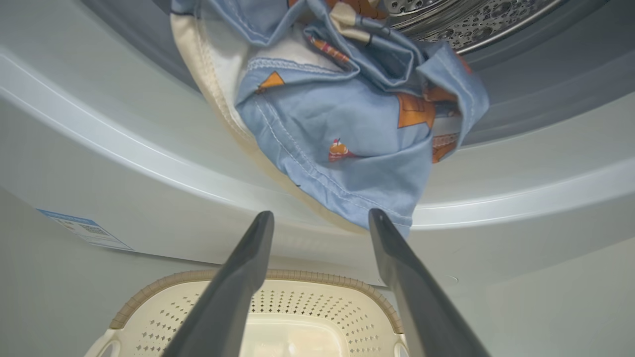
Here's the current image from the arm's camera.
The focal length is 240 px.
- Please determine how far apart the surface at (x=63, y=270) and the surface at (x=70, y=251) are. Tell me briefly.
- roughly 0.023 meters
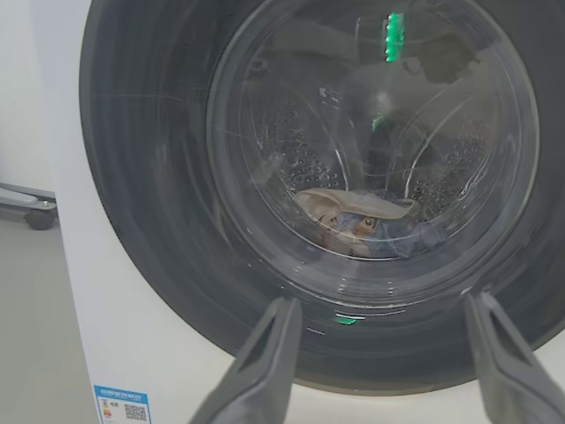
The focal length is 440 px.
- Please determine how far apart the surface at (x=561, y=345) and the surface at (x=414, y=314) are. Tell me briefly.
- roughly 0.141 meters
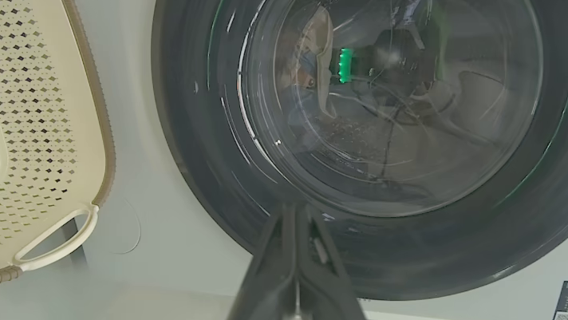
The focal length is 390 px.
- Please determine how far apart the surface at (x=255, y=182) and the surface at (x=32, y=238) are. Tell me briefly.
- roughly 0.219 meters
